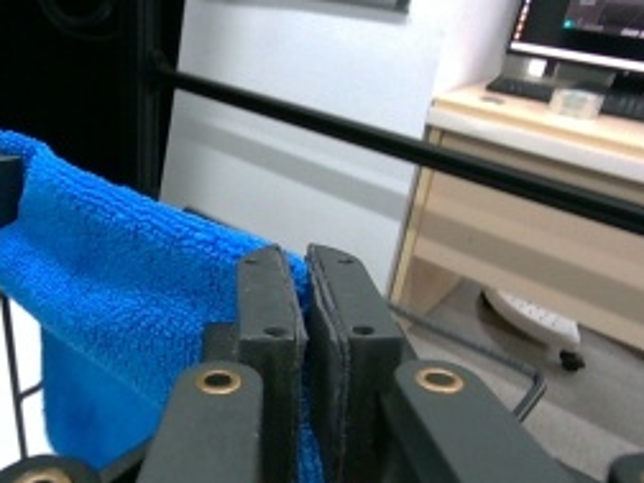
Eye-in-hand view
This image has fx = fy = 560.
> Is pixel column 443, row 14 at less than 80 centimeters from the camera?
no
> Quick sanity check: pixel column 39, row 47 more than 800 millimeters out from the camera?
yes
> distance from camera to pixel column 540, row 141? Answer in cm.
121.0 centimeters
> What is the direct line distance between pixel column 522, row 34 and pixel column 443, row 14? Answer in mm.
432 millimeters
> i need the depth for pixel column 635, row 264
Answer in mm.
1235 millimeters
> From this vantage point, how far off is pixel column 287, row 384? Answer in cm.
7.7 centimeters
